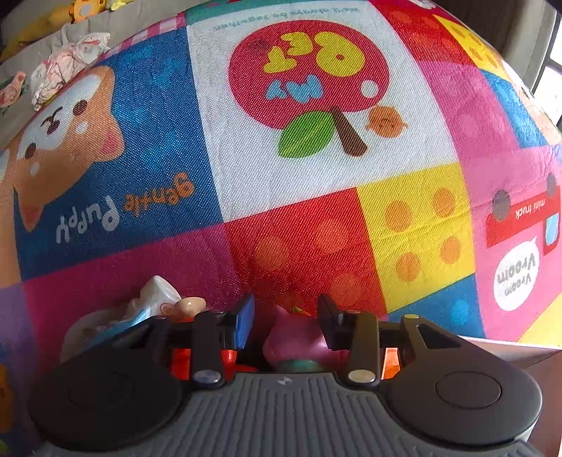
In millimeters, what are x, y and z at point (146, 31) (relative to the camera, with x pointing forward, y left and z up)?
(174, 138, 207)

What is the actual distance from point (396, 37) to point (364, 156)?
14.1 cm

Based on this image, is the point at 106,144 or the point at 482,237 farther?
the point at 482,237

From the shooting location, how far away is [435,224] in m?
0.18

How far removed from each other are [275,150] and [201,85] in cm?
8.3

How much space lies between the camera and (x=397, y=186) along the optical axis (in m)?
0.18

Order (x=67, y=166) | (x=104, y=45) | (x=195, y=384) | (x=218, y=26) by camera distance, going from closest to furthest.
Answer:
(x=195, y=384) < (x=67, y=166) < (x=218, y=26) < (x=104, y=45)

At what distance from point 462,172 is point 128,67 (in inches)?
11.93

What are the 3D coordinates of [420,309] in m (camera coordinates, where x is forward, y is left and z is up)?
(0.186, -0.111, -0.059)

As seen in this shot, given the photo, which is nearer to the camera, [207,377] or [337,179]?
[207,377]

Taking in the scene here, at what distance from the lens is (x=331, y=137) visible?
0.576ft

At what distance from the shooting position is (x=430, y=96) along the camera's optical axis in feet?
0.57

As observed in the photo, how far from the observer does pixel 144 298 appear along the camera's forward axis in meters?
0.12

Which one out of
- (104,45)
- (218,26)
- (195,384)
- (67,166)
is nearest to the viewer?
(195,384)

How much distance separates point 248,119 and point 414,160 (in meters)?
0.13

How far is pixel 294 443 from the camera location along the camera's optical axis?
4.0 cm

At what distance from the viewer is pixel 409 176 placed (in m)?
0.18

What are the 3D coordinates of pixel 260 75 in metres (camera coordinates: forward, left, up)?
(0.176, 0.018, 0.125)

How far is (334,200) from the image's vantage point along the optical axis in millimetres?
177

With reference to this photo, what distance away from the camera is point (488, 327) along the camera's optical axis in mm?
187

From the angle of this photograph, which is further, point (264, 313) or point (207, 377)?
point (264, 313)

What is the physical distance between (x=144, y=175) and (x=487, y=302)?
1.031ft

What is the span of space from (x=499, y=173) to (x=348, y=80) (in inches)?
6.32
